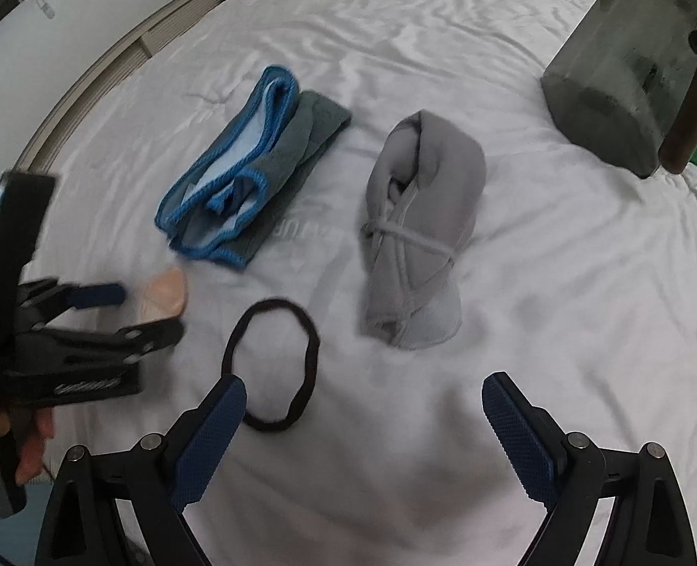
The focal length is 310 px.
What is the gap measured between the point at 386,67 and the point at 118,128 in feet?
1.375

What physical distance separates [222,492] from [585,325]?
0.755 ft

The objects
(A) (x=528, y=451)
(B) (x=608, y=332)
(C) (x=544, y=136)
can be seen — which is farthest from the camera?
(C) (x=544, y=136)

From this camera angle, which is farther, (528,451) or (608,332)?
(608,332)

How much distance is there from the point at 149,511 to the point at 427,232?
0.150 m

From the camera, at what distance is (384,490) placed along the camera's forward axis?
0.133 metres

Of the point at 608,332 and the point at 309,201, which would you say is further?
the point at 309,201

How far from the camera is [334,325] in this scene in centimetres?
17.3

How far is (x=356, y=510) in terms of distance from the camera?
0.130m

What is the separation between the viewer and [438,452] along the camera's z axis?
0.135 metres

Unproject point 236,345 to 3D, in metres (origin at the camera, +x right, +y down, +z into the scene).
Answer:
(-0.068, 0.037, 0.179)

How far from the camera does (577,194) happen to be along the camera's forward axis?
0.540ft

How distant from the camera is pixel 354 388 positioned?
158mm

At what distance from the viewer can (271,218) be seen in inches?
7.99

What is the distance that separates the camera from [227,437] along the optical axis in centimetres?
8.7

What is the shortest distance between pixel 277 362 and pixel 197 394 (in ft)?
0.196

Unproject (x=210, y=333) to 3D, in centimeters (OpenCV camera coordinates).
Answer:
(-8.9, 3.2, 18.6)
